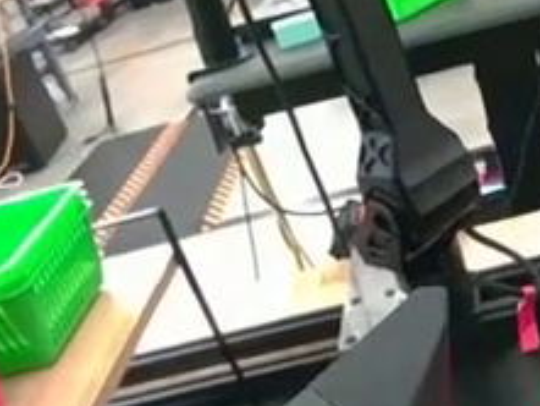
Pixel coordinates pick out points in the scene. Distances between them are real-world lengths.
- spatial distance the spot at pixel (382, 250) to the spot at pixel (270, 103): 44.2cm
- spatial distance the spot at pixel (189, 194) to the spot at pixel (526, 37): 246.4cm
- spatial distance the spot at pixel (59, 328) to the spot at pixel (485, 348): 29.4cm
